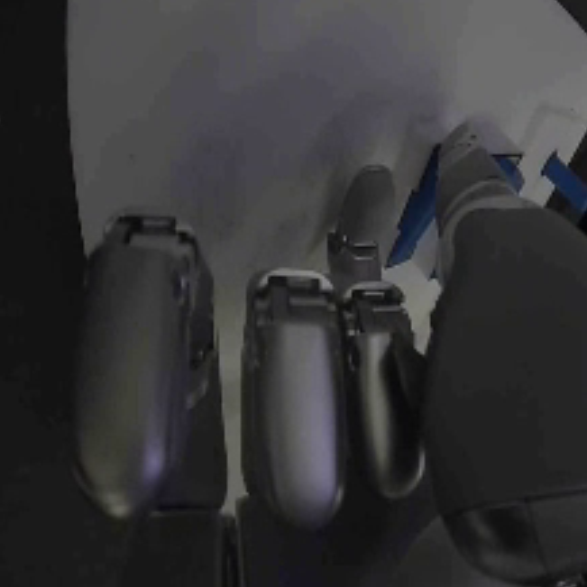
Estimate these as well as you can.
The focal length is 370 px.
How far away does the point at (x=233, y=58) sit from the point where this was shot? Tell me briefly. Looks like 3.3 in.
How far away does the point at (x=93, y=220) sit from the point where this was shot? Tell me briefly. Looks like 3.6 in.
How far away does the point at (x=125, y=150) sit from the point where this was shot? Tell me briefly. Looks like 3.3 in.
How far away does the point at (x=201, y=198) sit from the point where this was shot? Tell me briefly. Looks like 4.1 in.
How far away does the point at (x=480, y=28) sit from the point where this was shot? Tell me briefly. Looks like 4.5 in.
